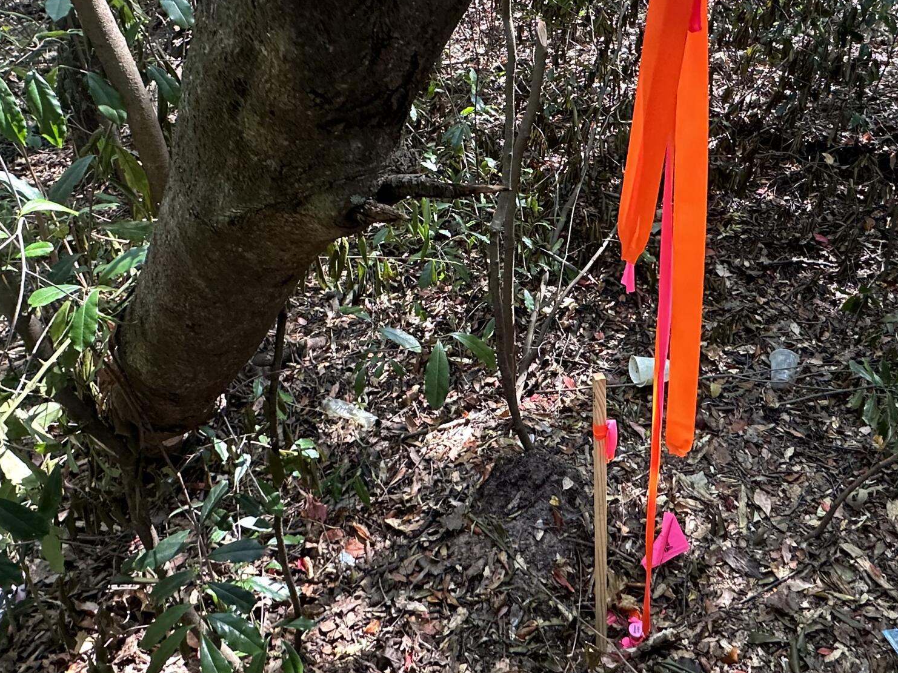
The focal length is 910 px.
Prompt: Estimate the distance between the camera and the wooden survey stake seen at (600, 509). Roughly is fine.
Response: 1.7 m

